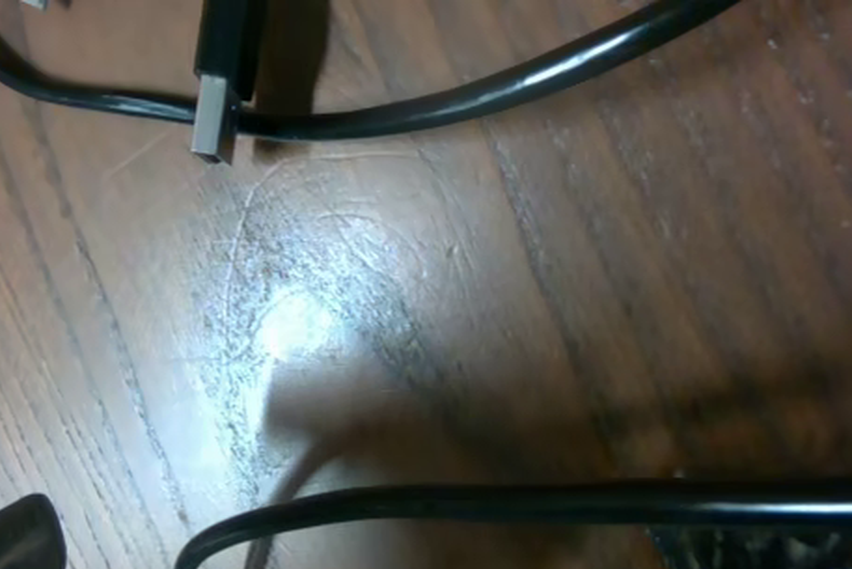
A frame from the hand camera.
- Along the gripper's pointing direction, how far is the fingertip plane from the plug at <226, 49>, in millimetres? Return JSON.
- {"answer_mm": 38}
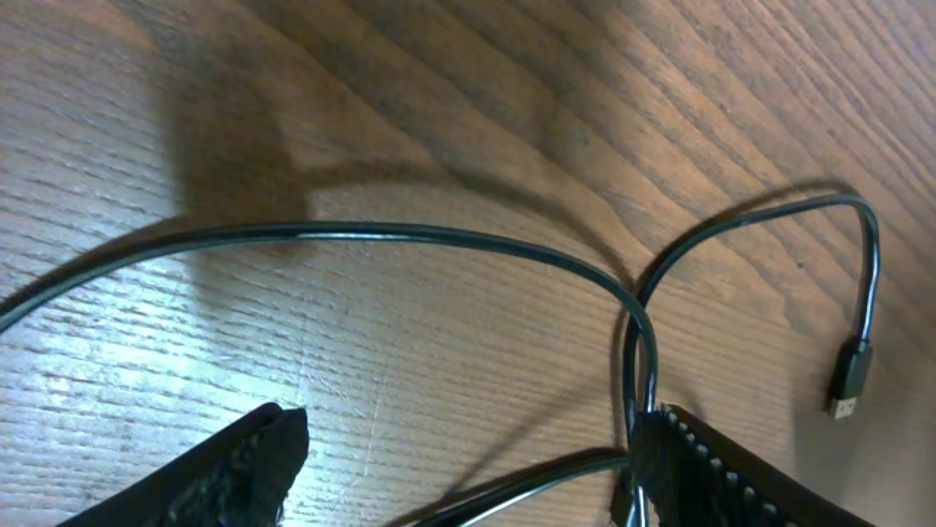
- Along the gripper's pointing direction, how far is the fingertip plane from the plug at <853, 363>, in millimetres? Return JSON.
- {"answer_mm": 116}
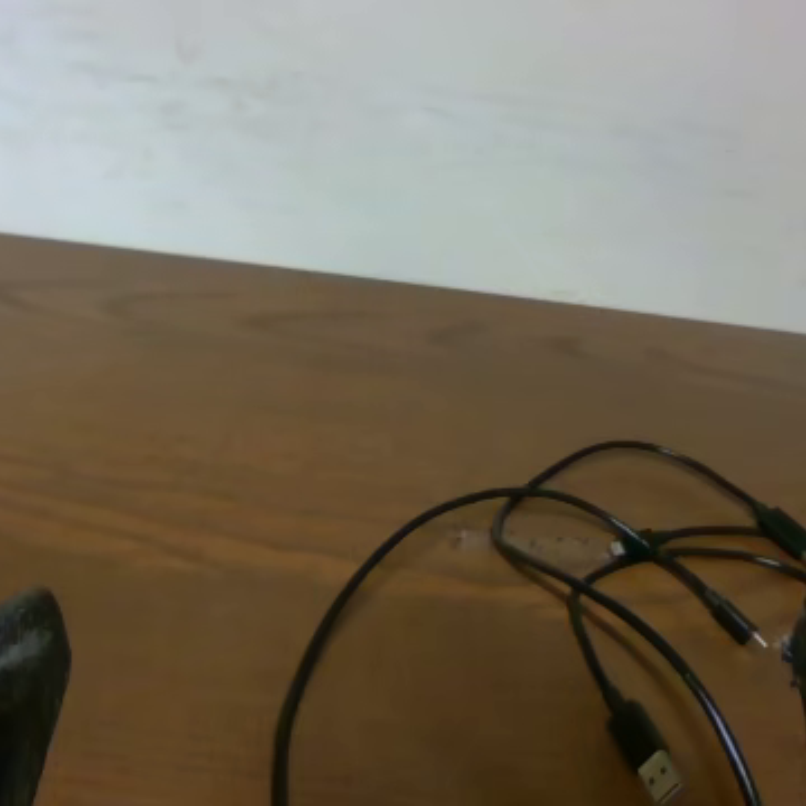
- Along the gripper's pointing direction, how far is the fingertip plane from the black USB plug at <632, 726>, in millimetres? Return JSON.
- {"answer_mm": 121}
